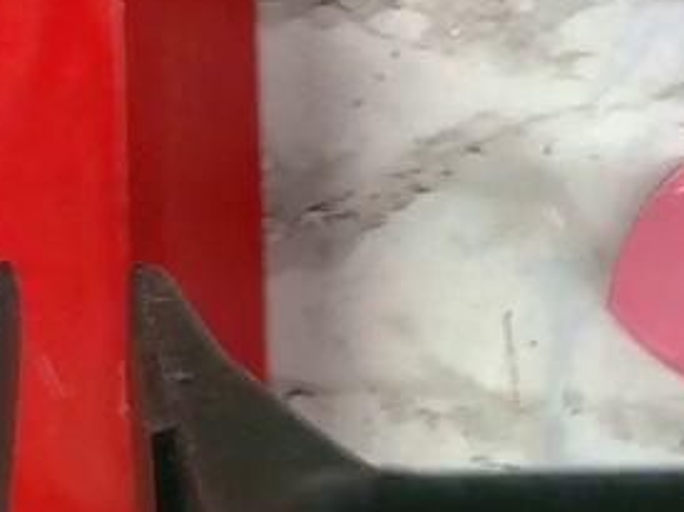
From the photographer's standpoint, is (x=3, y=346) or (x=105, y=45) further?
(x=105, y=45)

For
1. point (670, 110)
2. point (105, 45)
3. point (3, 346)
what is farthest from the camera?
point (670, 110)

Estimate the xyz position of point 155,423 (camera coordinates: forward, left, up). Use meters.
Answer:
(0.090, 0.015, -0.014)

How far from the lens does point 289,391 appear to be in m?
0.28

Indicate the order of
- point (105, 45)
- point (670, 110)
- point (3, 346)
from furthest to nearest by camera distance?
point (670, 110) > point (105, 45) > point (3, 346)

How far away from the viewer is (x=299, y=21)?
258 mm

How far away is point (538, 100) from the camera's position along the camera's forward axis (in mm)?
248

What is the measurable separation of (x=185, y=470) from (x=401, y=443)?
0.20 meters

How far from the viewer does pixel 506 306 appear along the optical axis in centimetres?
26.1

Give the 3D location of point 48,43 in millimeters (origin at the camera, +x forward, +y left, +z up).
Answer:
(202, 57, 41)

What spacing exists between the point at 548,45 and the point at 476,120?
2.2 cm

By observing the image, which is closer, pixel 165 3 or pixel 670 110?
pixel 165 3

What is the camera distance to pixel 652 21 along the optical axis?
9.38 inches

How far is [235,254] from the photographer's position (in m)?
0.25

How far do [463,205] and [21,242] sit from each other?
102mm

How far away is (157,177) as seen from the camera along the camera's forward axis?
214 mm

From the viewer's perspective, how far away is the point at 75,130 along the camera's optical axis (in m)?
0.20

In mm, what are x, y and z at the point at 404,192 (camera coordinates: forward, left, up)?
(261, -13, 15)

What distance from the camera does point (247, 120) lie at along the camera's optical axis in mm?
258

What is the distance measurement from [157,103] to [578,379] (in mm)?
115

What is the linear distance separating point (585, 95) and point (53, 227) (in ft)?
0.39

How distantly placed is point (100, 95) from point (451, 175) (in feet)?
0.30
